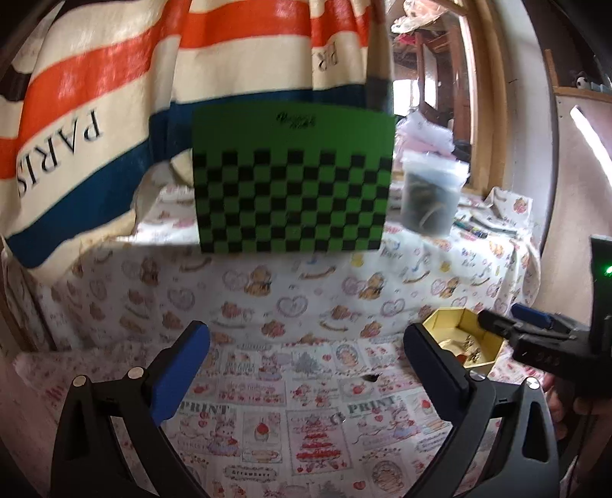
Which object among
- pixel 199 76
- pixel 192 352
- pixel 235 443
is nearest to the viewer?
pixel 192 352

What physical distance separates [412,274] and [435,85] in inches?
40.85

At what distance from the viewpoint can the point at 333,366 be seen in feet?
0.855

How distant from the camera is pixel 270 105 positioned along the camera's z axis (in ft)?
0.506

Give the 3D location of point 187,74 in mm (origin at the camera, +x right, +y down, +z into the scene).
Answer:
(-145, -226, 201)

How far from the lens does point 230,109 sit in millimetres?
152

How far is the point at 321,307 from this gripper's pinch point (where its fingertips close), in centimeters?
15.0

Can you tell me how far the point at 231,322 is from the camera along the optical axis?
0.875 ft

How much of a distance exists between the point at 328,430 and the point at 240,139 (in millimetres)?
271

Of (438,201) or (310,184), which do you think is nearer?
(310,184)

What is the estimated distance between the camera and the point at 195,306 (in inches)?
9.90

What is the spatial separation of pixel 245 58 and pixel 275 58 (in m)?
0.038

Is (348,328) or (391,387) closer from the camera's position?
(391,387)

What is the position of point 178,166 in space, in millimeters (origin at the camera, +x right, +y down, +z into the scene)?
(-121, -86, 191)

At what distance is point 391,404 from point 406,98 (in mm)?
1398

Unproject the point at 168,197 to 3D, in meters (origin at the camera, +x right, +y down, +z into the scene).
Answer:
(-0.200, -0.086, 0.297)

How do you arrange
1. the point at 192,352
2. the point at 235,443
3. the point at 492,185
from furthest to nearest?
1. the point at 492,185
2. the point at 235,443
3. the point at 192,352

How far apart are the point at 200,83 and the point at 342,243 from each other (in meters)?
0.263

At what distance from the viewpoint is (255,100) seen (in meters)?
0.241

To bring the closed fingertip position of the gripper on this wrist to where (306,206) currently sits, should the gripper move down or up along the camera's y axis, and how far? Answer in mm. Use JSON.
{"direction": "up", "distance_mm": 77}

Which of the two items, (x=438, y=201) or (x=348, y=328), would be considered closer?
(x=438, y=201)

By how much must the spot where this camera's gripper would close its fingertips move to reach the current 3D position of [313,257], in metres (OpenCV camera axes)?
(0.009, -0.033, 0.114)

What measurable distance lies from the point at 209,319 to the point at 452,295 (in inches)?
13.45

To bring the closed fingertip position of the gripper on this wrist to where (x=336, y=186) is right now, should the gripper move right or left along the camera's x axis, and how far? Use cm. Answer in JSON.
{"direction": "right", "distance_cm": 2.7}

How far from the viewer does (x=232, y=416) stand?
184 mm

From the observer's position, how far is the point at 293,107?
15.7 centimetres

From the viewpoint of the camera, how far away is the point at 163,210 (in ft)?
0.992
